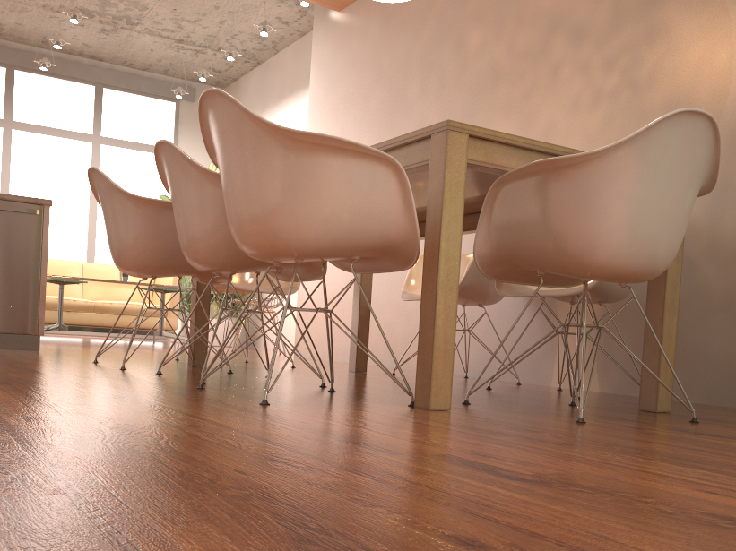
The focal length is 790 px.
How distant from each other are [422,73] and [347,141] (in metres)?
3.56

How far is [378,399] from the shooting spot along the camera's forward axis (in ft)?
8.24

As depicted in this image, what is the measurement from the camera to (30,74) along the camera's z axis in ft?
31.1

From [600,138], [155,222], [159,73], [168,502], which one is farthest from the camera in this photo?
[159,73]

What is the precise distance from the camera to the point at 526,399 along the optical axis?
2.99m

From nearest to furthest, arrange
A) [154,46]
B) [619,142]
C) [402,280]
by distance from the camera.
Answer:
[619,142], [402,280], [154,46]

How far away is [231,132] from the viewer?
2.25m

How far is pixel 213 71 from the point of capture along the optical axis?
10.1 meters

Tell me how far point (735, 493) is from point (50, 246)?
9453 mm

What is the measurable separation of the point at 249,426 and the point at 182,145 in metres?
9.35

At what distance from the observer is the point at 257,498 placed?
878 mm

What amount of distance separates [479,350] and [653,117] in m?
1.60

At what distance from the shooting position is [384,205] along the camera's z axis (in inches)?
89.1

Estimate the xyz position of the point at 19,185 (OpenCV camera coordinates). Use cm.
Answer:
(-412, -107, 935)

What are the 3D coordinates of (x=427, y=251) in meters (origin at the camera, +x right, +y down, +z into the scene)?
(0.17, -0.07, 2.29)

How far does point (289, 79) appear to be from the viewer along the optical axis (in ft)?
29.7

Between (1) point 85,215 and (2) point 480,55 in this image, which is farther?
(1) point 85,215

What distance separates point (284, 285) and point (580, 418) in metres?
2.67

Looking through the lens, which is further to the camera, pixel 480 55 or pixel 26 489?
pixel 480 55

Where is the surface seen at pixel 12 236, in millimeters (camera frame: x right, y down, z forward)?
(-2059, -225, 4555)

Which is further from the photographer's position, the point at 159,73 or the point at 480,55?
the point at 159,73

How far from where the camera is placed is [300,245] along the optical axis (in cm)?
223

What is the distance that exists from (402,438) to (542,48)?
349cm
